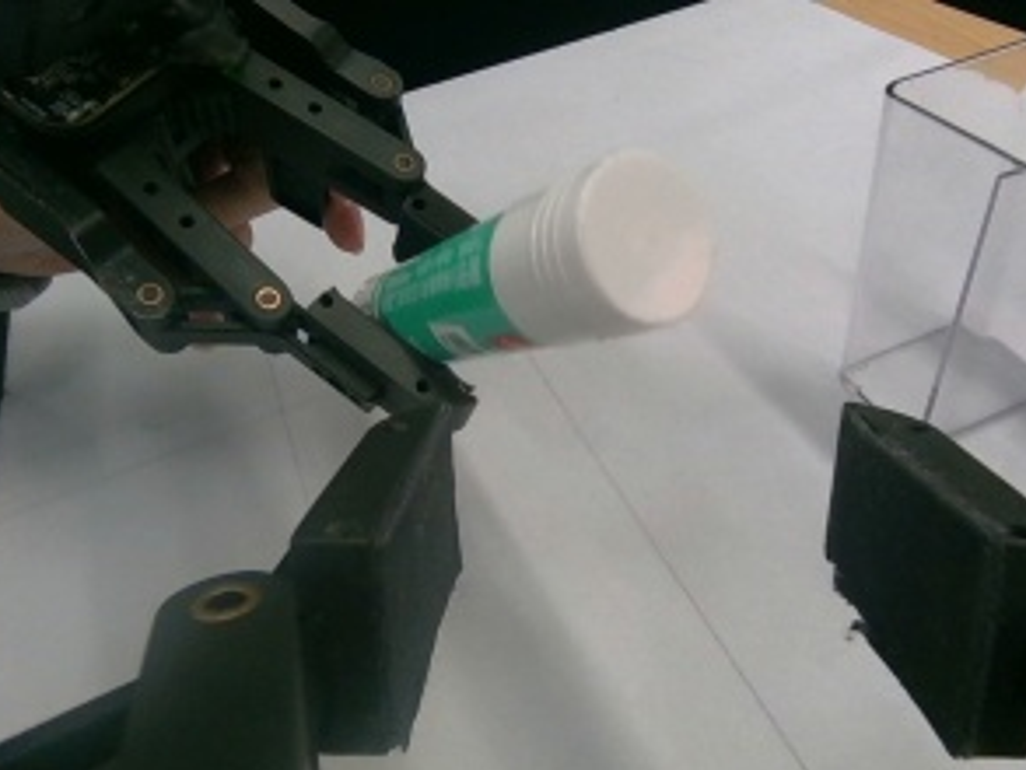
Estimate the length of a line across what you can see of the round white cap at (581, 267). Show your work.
Physical size ≈ 3.7 cm
Opposite edges: (504, 306), (705, 206)
Apparent size = √((705 − 504)² + (306 − 206)²) = 225 px
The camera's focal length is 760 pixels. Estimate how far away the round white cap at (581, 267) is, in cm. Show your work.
Distance from the camera = focal length × physical size / apparent size = 760 × 3.7 / 225 = 12.5 cm
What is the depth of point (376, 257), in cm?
34.9
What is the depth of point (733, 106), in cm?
40.9
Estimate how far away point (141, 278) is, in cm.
15.0
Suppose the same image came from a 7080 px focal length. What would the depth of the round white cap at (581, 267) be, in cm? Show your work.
Distance from the camera = focal length × physical size / apparent size = 7080 × 3.7 / 225 = 116.4 cm
